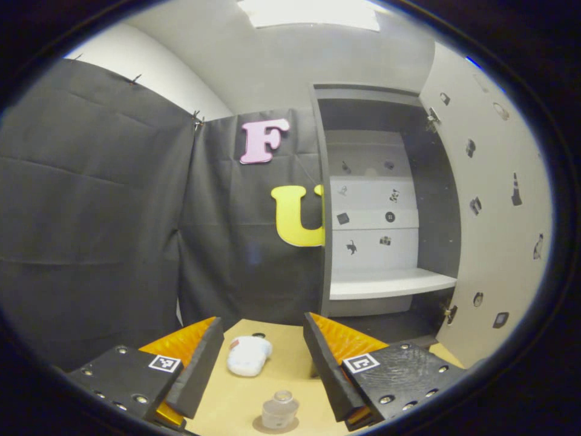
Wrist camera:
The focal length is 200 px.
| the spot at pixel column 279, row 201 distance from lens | 959 millimetres. |
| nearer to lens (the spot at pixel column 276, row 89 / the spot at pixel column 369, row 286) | The spot at pixel column 369, row 286. |
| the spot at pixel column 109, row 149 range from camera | 529 millimetres. |
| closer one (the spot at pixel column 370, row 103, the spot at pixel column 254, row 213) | The spot at pixel column 370, row 103. |
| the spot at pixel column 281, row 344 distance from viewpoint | 654 millimetres. |
